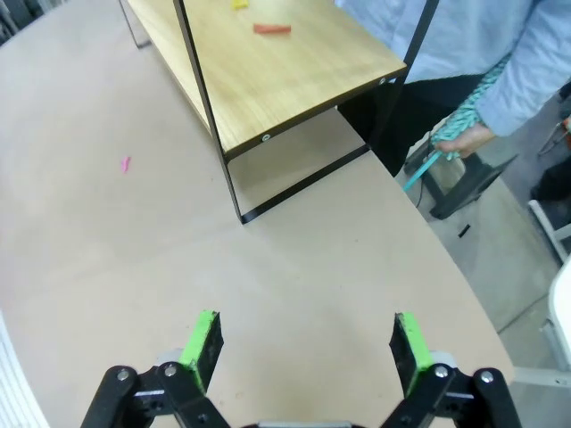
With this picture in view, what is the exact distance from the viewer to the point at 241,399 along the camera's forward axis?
1.059 ft

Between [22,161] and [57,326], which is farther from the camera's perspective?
[22,161]

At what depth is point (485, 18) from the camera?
0.292 meters

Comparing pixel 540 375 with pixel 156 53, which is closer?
pixel 156 53

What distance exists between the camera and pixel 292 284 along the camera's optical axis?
1.181ft

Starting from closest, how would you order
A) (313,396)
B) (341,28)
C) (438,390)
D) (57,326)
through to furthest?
(438,390), (341,28), (313,396), (57,326)

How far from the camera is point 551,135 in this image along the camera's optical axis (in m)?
1.226

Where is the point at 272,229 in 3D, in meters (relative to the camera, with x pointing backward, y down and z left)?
(-0.384, 0.007, 0.007)

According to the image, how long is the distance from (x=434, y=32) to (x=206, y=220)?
398 mm

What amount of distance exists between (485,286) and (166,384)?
4.163 feet

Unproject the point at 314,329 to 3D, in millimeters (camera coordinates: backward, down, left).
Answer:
(-341, 115, -39)

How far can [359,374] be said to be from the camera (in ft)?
1.048

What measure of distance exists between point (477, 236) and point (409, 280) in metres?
0.992

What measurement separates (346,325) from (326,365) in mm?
49

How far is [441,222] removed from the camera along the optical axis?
1148mm

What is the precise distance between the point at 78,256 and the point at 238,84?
337 millimetres

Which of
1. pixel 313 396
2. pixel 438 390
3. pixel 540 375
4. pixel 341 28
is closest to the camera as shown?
pixel 438 390

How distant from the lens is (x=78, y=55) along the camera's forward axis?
0.562 m

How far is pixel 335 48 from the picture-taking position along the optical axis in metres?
0.258

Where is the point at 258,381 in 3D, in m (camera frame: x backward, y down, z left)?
(-0.328, 0.172, 0.022)

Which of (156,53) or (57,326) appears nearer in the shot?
(57,326)

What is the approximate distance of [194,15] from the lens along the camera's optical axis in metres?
0.303

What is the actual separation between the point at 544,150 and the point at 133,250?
1765 mm
